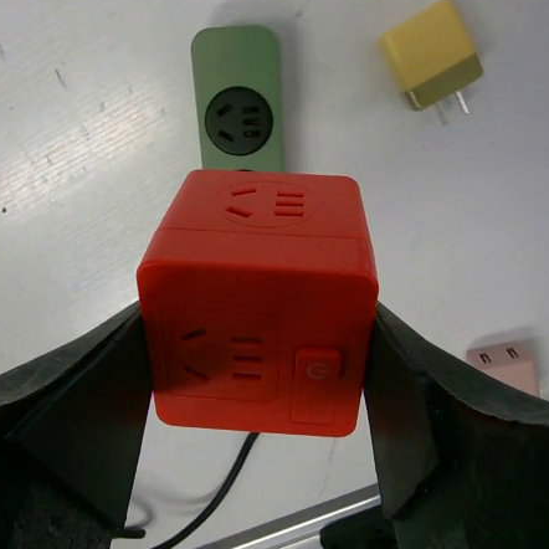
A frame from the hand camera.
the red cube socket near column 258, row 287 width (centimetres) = 6
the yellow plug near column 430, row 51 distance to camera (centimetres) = 25
